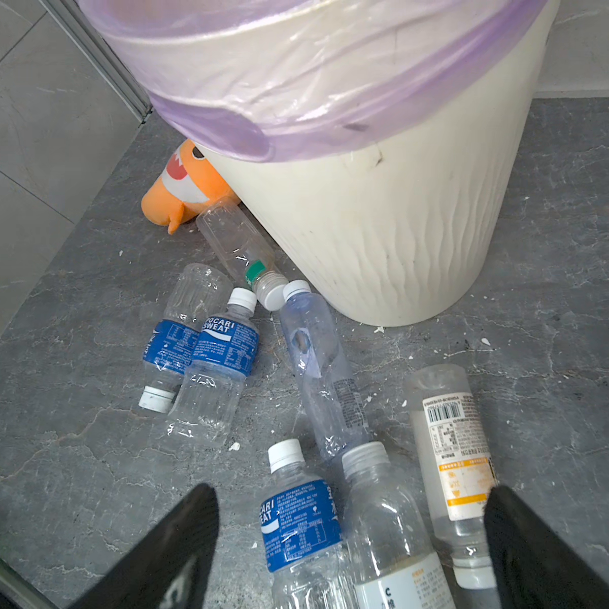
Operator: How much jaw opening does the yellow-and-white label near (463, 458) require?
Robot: The true width of the yellow-and-white label near (463, 458) is 1.7 inches.
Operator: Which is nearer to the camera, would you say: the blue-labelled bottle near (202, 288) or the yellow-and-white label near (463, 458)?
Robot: Of the two, the blue-labelled bottle near (202, 288) and the yellow-and-white label near (463, 458), the one nearest the camera is the yellow-and-white label.
